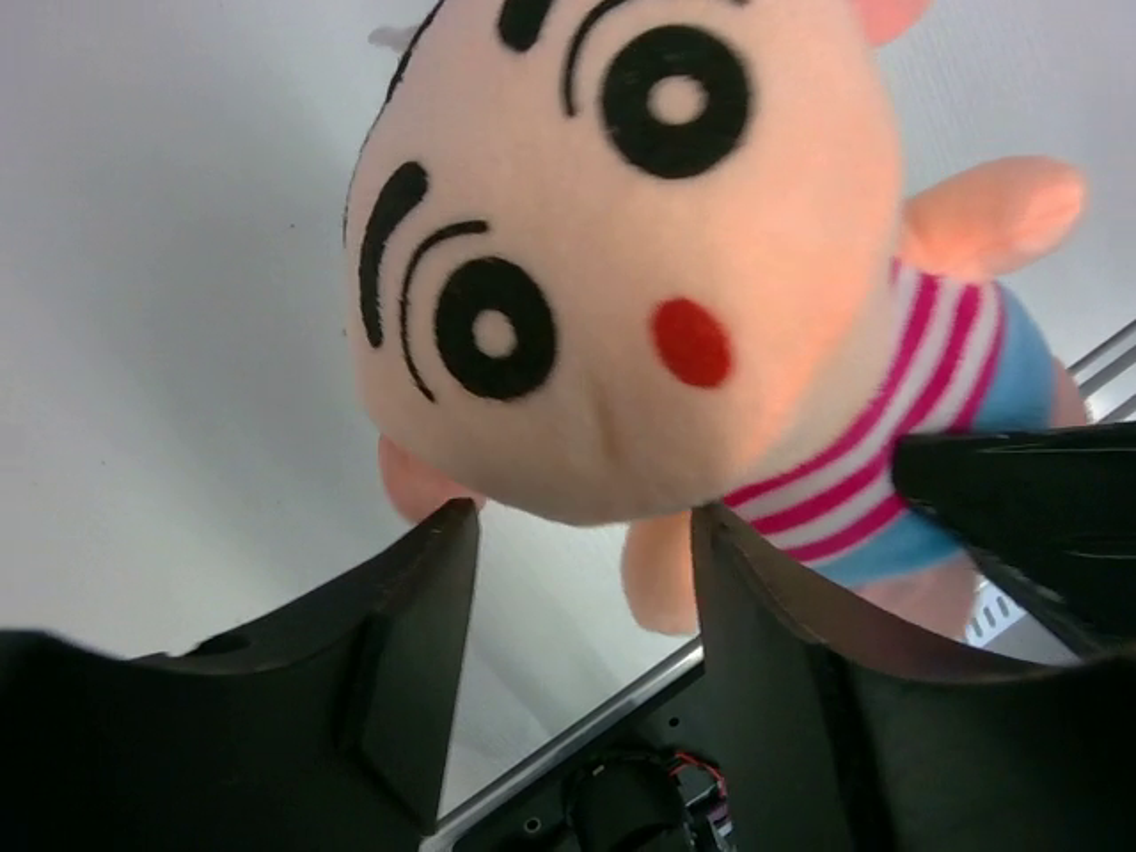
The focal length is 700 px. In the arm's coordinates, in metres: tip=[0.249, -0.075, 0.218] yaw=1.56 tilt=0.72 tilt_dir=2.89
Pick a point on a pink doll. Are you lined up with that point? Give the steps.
Pink doll: pixel (652, 291)
Going straight down, the gripper lands at: (501, 396)
Error right in the image ~ 0.001 m
Error up in the image ~ 0.047 m
Image right, in the arm's axes = (cos(yaw), sin(yaw)) = (cos(1.56), sin(1.56)) = (0.011, 1.000)
Image up, in the arm's axes = (-sin(yaw), cos(yaw)) = (-1.000, 0.011)
Move = error right * image right + error up * image up = 0.001 * (0.011, 1.000) + 0.047 * (-1.000, 0.011) = (-0.047, 0.002) m
Target = tip + move = (0.249, -0.075) + (-0.047, 0.002) = (0.202, -0.073) m
Distance to move = sqrt((-0.047)**2 + 0.002**2) = 0.047 m
Lined up (within 0.02 m)? 0.047 >= 0.02, so no
